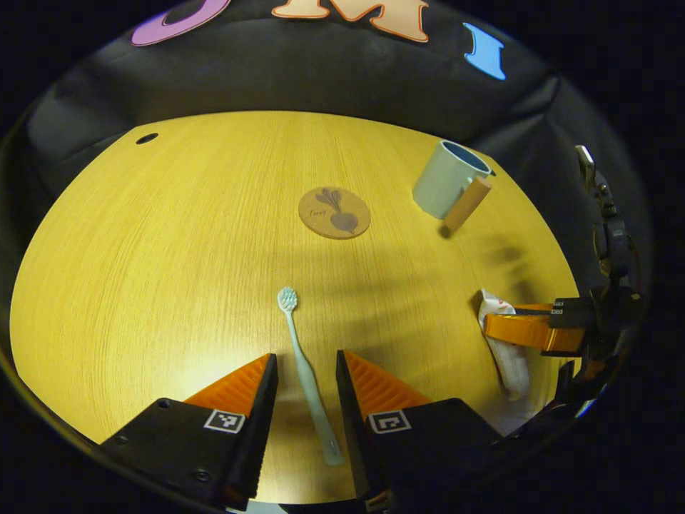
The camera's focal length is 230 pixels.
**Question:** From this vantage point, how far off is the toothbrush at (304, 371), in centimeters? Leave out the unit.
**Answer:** 14.8

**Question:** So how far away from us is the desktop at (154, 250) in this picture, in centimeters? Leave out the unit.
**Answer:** 17.7

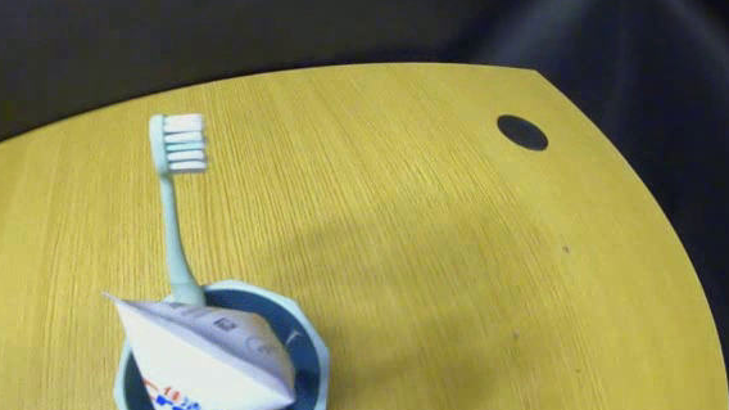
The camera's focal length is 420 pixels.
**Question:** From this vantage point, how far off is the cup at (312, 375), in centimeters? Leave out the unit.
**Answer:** 12.8

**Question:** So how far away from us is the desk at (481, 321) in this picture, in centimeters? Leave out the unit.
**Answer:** 25.6

